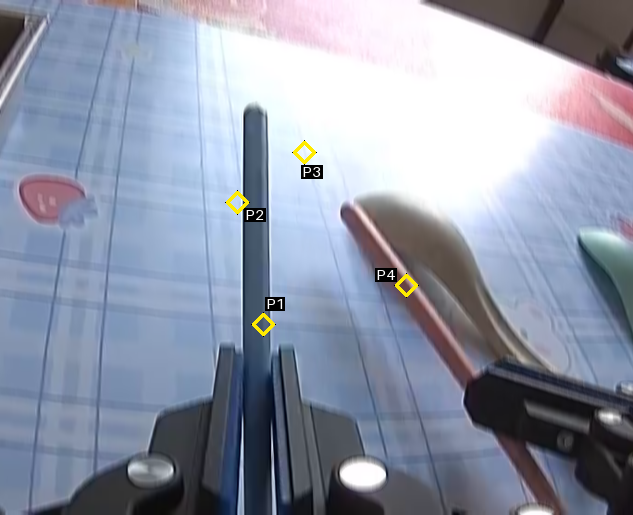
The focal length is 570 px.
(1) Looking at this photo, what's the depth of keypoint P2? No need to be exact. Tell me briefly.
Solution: Depth: 0.22 metres.
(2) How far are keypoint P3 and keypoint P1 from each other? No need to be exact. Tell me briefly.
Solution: Roughly 0.15 metres.
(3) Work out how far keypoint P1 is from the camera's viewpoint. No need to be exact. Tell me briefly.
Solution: The camera is 0.13 metres from keypoint P1.
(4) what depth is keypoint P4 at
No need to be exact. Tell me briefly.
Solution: I'd say 0.21 metres.
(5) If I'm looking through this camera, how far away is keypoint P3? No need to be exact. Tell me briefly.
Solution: Around 0.26 metres.
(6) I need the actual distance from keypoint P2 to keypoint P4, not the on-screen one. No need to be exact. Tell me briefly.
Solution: About 0.07 metres, straight-line.
